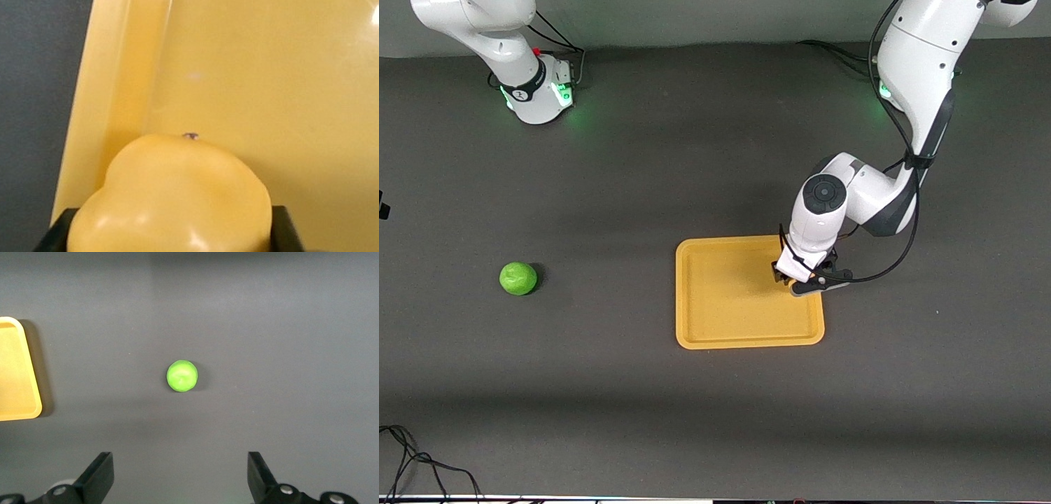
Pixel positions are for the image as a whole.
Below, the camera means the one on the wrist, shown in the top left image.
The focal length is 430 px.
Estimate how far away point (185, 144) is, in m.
0.15
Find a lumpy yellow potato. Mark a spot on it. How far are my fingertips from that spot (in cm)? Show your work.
Where the fingertips would meet: at (176, 243), depth ~ 16.4 cm
Lumpy yellow potato: at (172, 237), depth ~ 13.0 cm
Forward = object depth - fingertip depth = 13.0 - 16.4 = -3.4 cm
Right of the fingertips ~ 0.1 cm
Down from the fingertips ~ -1.5 cm
Straight-line distance = sqrt(forward**2 + right**2 + down**2) = sqrt((-3.4)**2 + 0.1**2 + (-1.5)**2) = 3.7 cm
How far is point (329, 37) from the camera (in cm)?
18.2
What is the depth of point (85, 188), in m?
0.16
